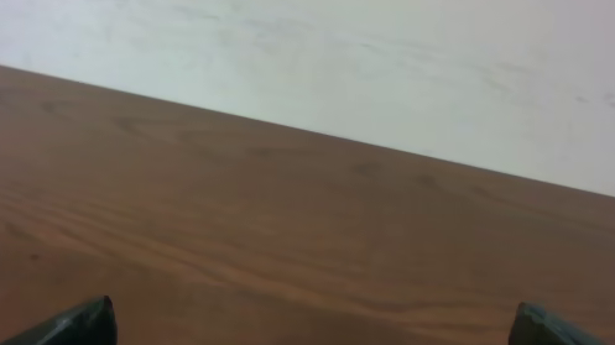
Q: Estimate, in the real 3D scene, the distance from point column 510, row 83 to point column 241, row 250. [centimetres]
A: 42.0
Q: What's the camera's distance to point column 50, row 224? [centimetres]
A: 35.4
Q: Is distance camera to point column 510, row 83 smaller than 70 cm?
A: yep
